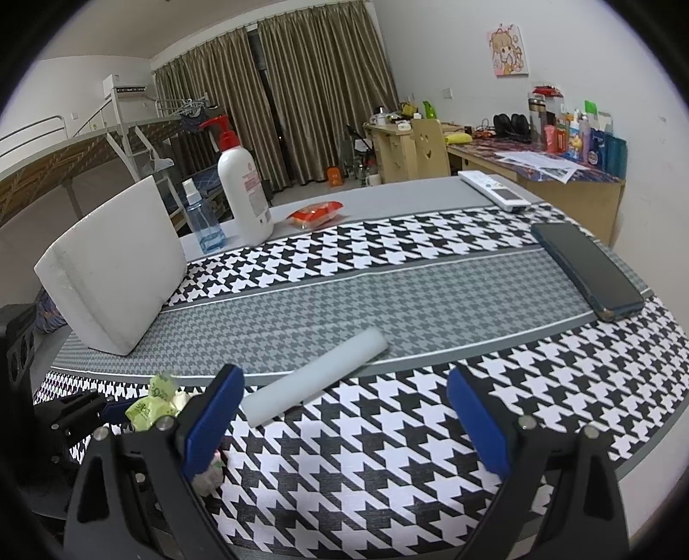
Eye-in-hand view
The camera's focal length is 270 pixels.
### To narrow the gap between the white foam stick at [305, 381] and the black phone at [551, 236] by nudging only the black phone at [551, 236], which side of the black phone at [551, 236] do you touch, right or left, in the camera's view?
right

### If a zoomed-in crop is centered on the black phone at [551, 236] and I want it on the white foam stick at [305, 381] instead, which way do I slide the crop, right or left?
left

